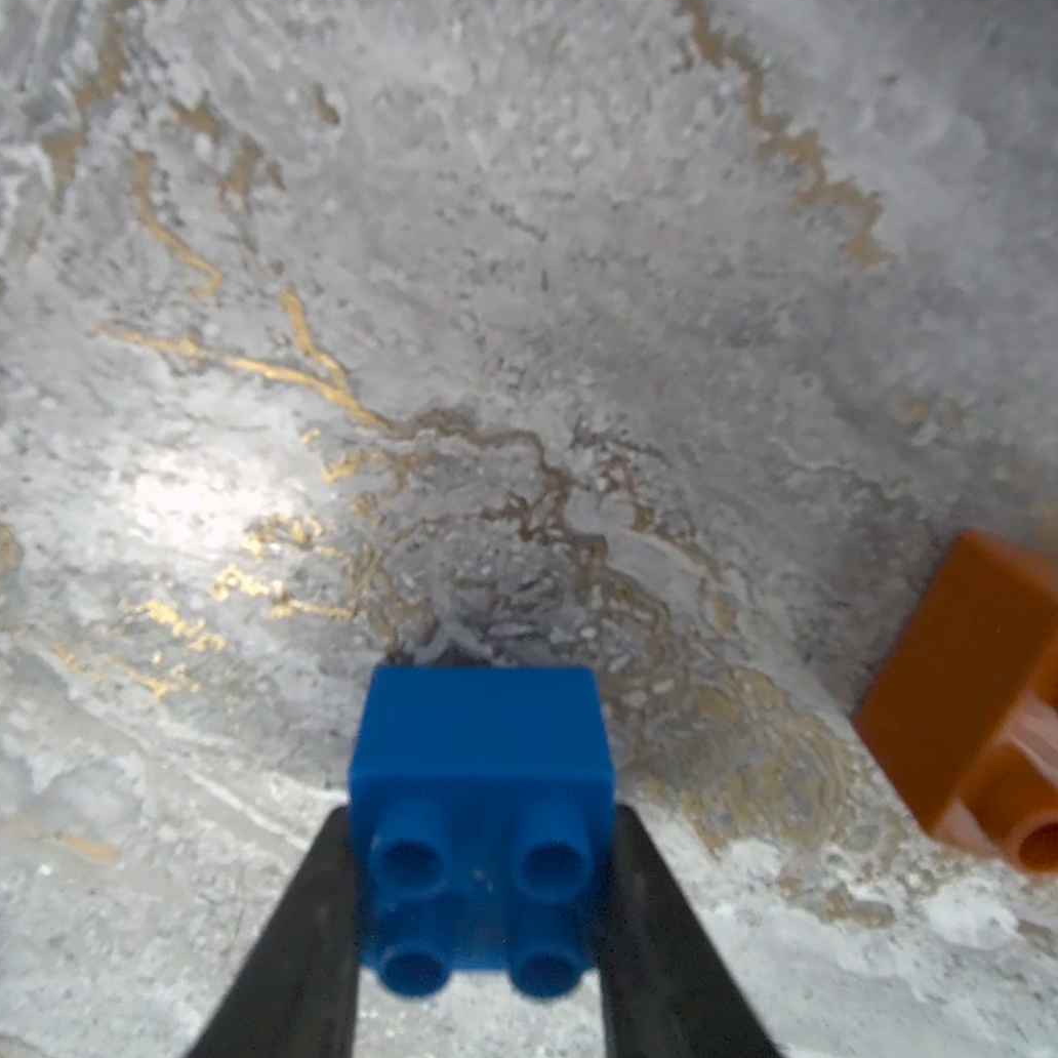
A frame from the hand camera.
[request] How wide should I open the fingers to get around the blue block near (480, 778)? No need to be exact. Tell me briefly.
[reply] Around 3 centimetres, I'd say.
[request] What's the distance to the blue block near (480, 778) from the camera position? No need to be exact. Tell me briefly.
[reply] 8 centimetres or so.
